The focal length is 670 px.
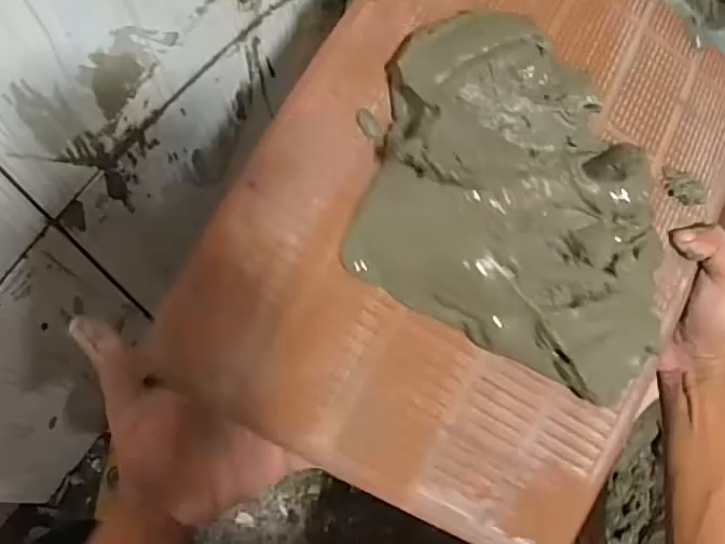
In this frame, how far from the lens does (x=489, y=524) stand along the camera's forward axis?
324 millimetres

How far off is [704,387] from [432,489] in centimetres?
19.1

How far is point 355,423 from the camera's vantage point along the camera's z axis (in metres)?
0.316

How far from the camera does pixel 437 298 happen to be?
0.314 meters

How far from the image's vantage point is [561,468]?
335 mm

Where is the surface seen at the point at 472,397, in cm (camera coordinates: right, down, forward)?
(5.6, 6.3, 33.0)

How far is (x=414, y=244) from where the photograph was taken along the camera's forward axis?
0.339 m

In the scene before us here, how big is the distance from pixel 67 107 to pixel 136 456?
8.27 inches

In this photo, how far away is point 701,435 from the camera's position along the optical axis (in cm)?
36.6

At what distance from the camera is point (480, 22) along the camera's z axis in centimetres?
31.7

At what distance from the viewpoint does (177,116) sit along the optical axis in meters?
0.477

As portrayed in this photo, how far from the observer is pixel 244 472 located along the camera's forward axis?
34.8 centimetres

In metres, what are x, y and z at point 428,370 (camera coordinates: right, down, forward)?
(0.033, 0.049, 0.326)

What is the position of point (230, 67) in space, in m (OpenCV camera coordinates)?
(-0.101, -0.160, 0.494)
